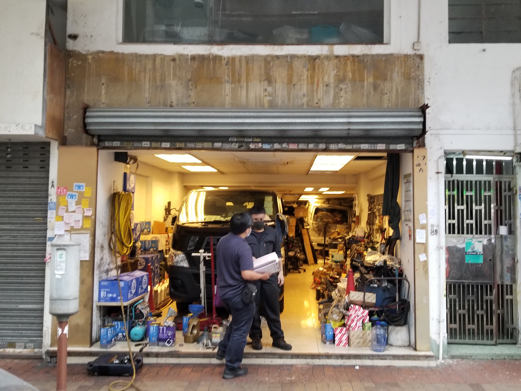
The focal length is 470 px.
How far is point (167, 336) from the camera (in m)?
5.372
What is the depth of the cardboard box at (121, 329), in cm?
562.8
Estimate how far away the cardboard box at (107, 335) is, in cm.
535.9
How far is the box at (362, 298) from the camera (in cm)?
576.8
